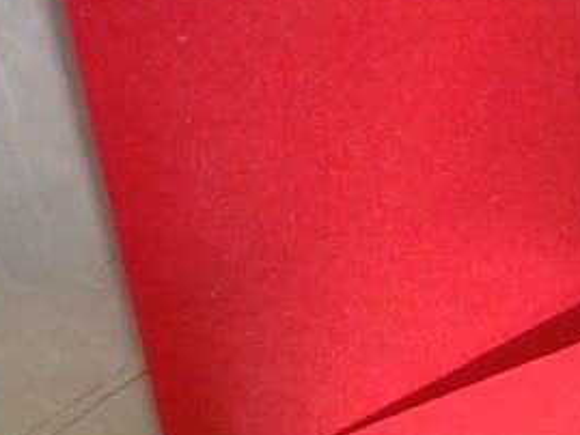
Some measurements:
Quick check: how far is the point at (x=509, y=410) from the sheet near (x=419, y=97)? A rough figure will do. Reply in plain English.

The distance of the point at (x=509, y=410) from the sheet near (x=419, y=97) is about 44 mm.

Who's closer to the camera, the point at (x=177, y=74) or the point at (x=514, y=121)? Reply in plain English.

Out of the point at (x=177, y=74) and the point at (x=514, y=121), closest to the camera is the point at (x=177, y=74).

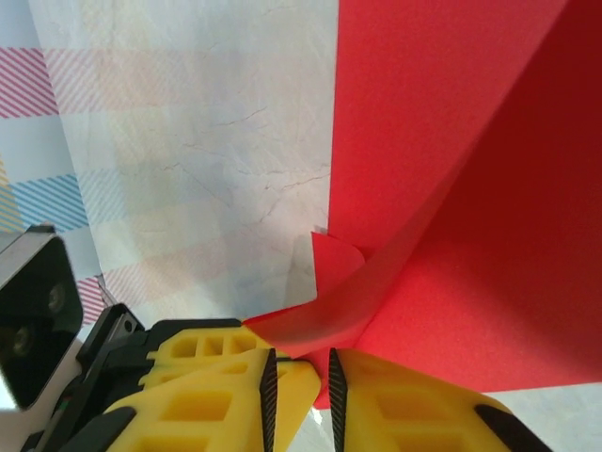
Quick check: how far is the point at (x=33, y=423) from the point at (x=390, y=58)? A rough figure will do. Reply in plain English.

The distance of the point at (x=33, y=423) from the point at (x=390, y=58) is about 171 mm.

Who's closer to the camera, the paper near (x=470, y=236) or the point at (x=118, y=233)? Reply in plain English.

Out of the paper near (x=470, y=236) and the point at (x=118, y=233), closest to the camera is the paper near (x=470, y=236).

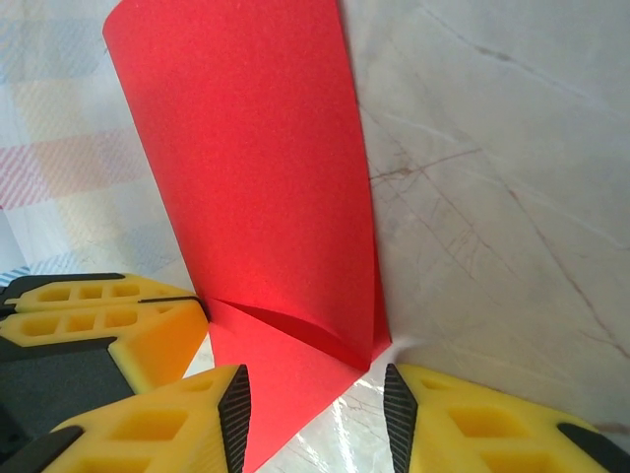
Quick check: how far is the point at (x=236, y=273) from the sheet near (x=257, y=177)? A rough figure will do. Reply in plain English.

The distance of the point at (x=236, y=273) from the sheet near (x=257, y=177) is about 38 mm.

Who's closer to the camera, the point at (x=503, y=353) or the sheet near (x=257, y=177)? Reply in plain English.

Out of the point at (x=503, y=353) and the sheet near (x=257, y=177), closest to the camera is the point at (x=503, y=353).

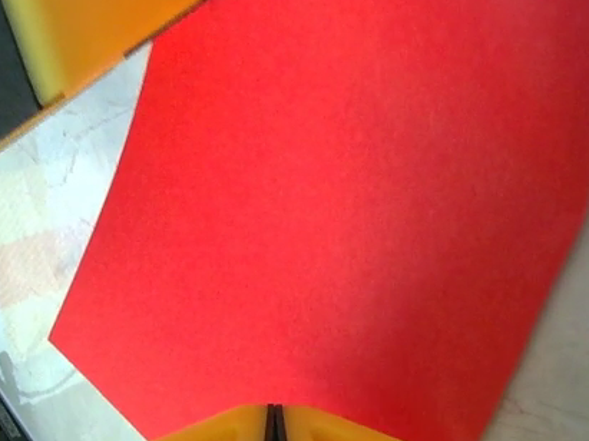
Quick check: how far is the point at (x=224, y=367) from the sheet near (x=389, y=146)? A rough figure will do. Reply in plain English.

The distance of the point at (x=224, y=367) from the sheet near (x=389, y=146) is about 79 mm.

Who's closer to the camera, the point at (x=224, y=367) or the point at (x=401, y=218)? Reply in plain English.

Out of the point at (x=224, y=367) and the point at (x=401, y=218), closest to the camera is the point at (x=401, y=218).

